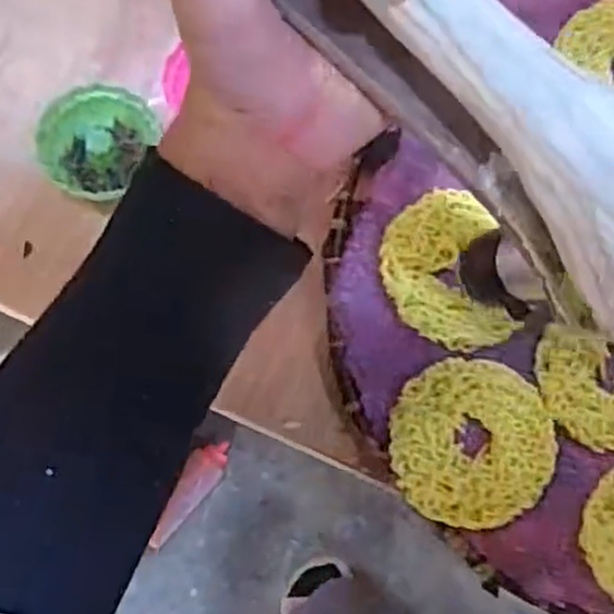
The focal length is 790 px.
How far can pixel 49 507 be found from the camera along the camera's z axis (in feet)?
0.984

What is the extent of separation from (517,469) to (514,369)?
4.9cm

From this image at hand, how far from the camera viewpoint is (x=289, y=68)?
248mm

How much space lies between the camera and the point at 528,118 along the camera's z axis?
8.87 inches

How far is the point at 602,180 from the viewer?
22.8cm

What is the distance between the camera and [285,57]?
247mm

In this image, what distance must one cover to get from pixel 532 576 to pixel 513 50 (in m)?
0.247

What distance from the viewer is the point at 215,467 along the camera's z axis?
49.19 inches

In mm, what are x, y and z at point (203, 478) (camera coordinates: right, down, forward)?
(-157, 264, 1238)

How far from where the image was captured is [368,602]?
4.153 feet

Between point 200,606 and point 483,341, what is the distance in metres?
0.993

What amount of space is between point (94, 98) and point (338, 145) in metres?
0.205

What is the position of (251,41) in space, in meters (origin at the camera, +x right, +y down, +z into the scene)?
(-0.016, -0.081, 0.243)

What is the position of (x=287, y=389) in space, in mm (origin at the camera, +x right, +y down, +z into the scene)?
(-9, 41, 398)

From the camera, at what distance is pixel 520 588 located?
14.32 inches

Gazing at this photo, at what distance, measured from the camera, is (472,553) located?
0.365 metres
